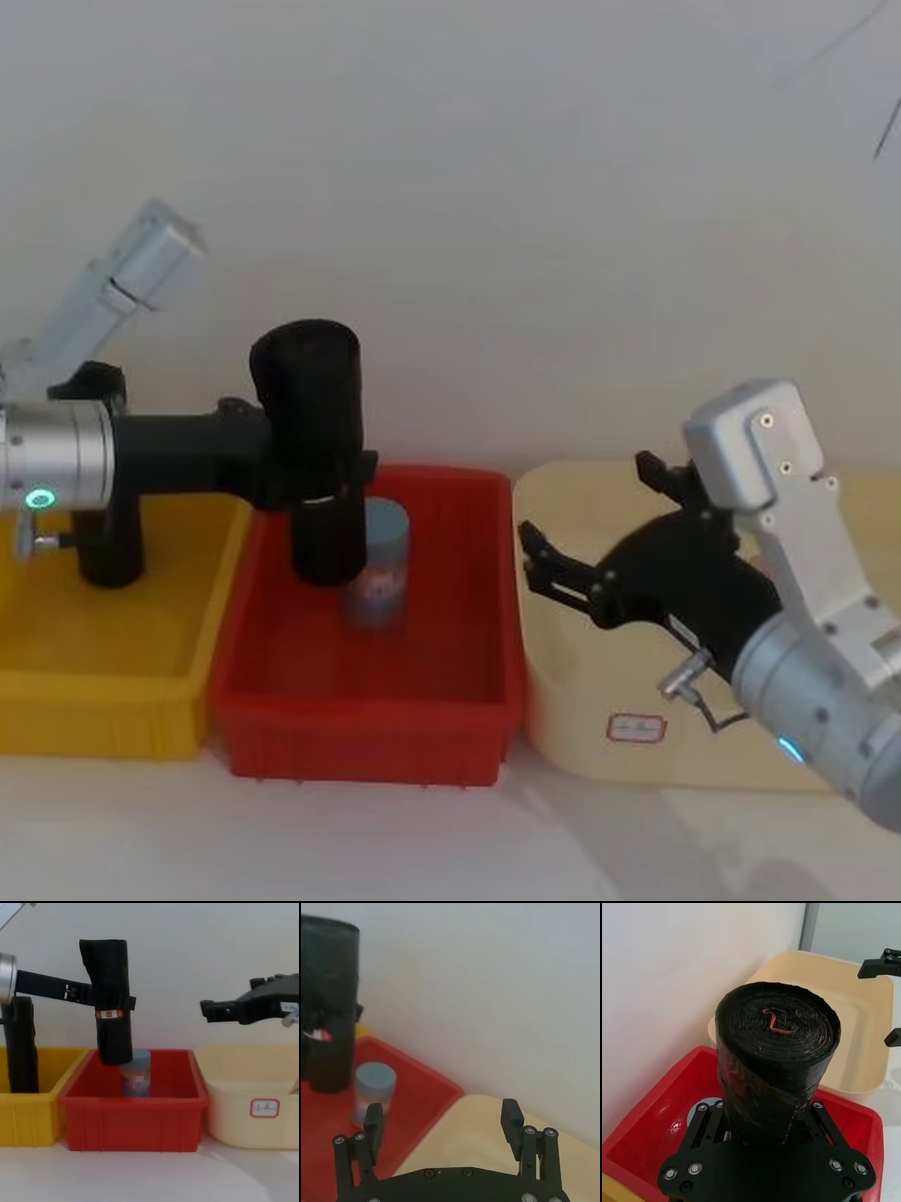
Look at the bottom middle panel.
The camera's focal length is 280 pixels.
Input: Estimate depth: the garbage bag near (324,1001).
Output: 22.5 cm or so.
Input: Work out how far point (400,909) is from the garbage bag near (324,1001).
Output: ~20.8 cm
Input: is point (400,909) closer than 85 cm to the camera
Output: yep
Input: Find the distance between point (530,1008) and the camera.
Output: It's roughly 34.1 cm from the lens.
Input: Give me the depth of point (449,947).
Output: It's 35.9 cm away.
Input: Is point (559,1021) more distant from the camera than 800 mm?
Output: nope
